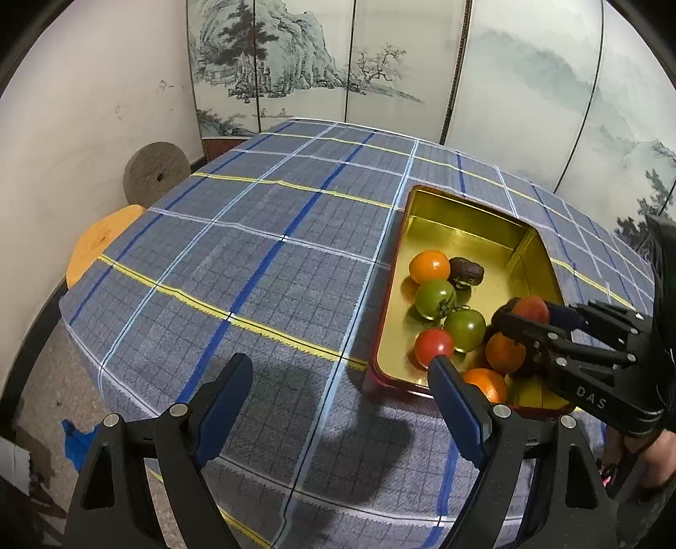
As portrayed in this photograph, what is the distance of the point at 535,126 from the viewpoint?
57.4 centimetres

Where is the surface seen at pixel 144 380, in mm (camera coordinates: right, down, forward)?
(-164, 81, 164)

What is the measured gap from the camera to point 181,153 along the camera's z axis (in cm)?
122.0

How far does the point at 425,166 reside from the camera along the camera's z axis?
1.417ft

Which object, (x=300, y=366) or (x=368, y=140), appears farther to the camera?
(x=368, y=140)

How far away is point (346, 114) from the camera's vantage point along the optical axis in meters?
1.007

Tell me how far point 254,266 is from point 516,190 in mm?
530

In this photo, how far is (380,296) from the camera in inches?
9.30

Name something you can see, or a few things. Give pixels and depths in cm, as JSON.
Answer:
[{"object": "counter", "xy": [262, 237], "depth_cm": 27.9}]

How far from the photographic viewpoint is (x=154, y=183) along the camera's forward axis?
44.42 inches

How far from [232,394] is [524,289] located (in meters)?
0.310

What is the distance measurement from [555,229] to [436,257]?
0.355 meters

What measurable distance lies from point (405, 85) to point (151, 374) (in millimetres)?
1084

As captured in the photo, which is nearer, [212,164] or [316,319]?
[316,319]

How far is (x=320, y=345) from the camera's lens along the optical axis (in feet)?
0.665

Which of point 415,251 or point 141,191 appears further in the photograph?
point 141,191

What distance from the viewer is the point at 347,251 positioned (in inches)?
10.65

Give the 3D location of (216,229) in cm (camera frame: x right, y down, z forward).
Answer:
(-14.7, -6.7, 28.4)
